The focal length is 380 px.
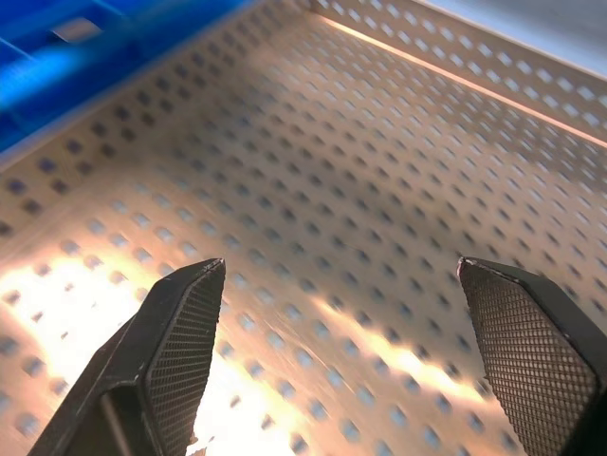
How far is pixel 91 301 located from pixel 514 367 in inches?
7.73

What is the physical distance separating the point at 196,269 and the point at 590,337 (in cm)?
8.1

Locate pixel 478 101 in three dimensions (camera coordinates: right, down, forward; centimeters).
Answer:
(16.3, -11.5, 33.4)

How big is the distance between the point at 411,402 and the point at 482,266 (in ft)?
0.411

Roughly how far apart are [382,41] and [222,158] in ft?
0.692

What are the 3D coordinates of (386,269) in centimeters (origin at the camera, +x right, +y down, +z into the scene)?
(5.5, 2.5, 23.1)

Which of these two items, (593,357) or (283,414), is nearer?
(593,357)

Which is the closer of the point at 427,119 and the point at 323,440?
the point at 323,440

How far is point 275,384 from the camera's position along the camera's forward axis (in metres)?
0.186

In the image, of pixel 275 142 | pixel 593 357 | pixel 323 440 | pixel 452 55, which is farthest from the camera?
pixel 452 55

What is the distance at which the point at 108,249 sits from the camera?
0.213 meters

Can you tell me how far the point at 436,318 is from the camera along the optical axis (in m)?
0.216

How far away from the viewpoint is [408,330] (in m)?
0.210

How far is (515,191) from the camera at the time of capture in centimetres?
28.3

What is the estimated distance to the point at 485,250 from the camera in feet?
0.822

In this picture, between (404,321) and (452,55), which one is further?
(452,55)

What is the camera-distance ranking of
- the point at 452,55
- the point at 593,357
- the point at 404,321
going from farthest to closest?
the point at 452,55 > the point at 404,321 > the point at 593,357

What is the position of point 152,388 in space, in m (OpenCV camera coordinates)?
(-0.023, 0.025, 0.059)

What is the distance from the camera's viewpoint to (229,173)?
255 mm

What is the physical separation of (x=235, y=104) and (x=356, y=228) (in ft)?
0.447

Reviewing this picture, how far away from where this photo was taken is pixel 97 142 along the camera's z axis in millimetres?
242

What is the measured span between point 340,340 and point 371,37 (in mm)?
295

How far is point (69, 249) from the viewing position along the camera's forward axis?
8.23 inches
